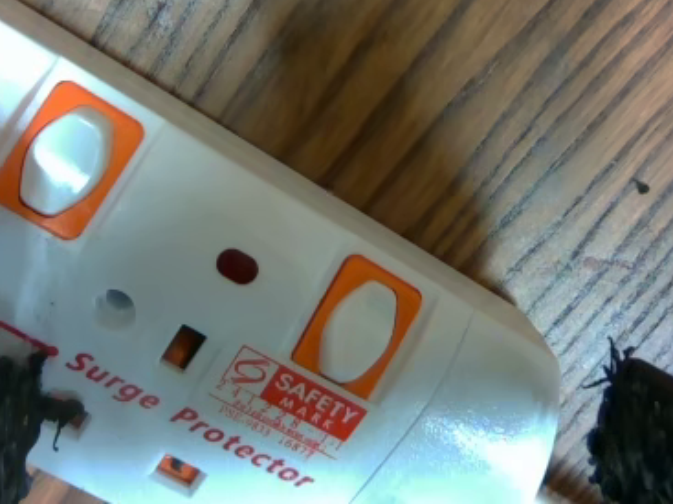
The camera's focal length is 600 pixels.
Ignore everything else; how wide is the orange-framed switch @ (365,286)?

0.016 meters

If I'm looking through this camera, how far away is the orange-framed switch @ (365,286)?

0.102 meters

